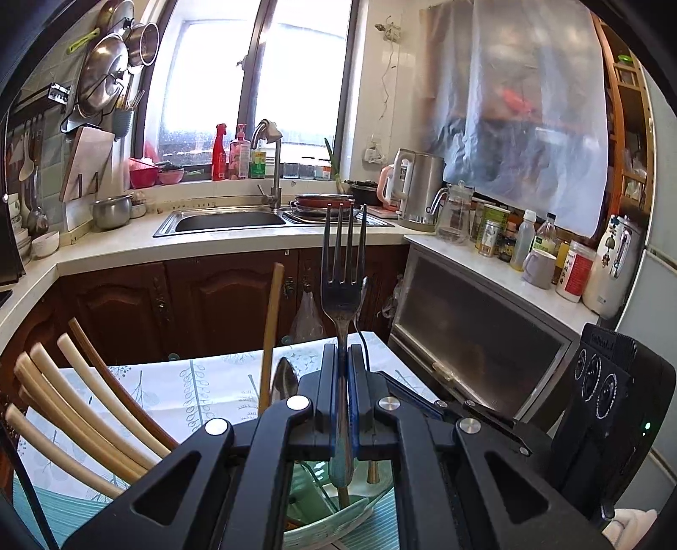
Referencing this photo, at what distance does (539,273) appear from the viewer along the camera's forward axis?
0.521 metres

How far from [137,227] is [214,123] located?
0.762m

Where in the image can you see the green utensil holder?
(320, 524)

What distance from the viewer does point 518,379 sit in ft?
1.599

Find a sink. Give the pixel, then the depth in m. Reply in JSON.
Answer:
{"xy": [229, 220], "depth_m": 0.919}

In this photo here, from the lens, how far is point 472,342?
24.72 inches

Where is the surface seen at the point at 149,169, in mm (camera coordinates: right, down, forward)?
(-809, -507, 827)

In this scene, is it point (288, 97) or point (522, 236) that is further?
point (288, 97)

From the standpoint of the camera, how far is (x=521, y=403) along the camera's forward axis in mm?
469

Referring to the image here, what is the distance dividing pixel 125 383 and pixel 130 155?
3.869 ft

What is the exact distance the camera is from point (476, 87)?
72.4cm

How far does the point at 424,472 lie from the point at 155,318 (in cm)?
71.8

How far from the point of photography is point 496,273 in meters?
0.581

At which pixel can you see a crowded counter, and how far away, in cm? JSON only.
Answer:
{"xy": [507, 270], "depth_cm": 62.2}

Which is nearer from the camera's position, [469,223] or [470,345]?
[470,345]

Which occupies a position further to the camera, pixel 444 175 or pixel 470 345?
pixel 444 175

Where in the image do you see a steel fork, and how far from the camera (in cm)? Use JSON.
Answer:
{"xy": [342, 270], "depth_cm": 12.9}

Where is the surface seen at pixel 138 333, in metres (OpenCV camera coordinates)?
(-0.534, 0.124, 0.550)

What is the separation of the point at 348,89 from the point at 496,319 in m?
1.418

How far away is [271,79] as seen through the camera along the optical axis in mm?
1068

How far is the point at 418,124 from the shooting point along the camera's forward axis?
3.594 ft

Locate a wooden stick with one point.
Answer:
[268,334]
